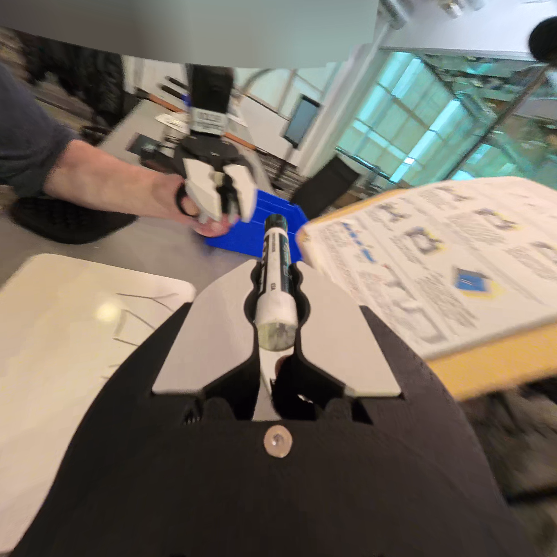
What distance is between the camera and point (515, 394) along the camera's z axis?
2.48 m

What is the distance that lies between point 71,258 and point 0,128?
180 mm

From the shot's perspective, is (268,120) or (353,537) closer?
(353,537)

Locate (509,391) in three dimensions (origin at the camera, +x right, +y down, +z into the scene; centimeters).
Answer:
(244.8, 119.4, 247.5)

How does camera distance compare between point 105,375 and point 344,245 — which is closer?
point 105,375

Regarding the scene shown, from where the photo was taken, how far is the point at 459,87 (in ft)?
13.72

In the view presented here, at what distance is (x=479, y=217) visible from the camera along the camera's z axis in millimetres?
340

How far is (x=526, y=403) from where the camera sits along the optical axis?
2.46 m

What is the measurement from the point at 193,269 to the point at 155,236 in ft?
0.37

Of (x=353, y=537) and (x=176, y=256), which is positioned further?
(x=176, y=256)

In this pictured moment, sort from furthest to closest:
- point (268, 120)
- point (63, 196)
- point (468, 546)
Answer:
point (268, 120), point (63, 196), point (468, 546)

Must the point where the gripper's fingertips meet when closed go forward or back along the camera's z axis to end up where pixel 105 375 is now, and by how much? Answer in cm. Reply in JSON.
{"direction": "forward", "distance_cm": 13.2}

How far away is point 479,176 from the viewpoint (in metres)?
4.34

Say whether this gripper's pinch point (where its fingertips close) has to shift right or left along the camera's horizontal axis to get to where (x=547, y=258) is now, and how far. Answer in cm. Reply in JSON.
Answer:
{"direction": "right", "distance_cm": 31.2}

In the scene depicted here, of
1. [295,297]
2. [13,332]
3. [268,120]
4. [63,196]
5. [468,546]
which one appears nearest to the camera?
[468,546]

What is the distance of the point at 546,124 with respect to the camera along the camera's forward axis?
10.987 ft

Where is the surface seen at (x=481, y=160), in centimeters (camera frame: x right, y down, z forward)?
(369.5, -215.3, 425.5)

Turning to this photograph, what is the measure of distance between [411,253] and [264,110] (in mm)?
5058

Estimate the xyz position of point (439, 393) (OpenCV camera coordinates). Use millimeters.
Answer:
(44, 31, 64)

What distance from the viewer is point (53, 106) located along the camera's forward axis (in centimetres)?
225.5

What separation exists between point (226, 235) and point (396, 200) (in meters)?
0.35

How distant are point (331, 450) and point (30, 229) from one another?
20.59 inches

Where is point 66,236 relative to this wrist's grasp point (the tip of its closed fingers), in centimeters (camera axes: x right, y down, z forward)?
(-34.0, -5.9, 23.1)

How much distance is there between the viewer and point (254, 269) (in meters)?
0.12

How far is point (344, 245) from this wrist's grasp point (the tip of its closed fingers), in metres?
0.26

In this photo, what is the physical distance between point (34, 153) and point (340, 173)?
4.515 feet

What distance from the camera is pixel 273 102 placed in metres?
4.37
